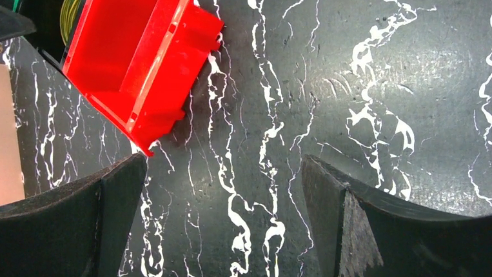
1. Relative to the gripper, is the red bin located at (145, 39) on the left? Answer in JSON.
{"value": true}
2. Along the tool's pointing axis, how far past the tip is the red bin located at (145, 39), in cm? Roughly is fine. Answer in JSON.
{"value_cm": 22}
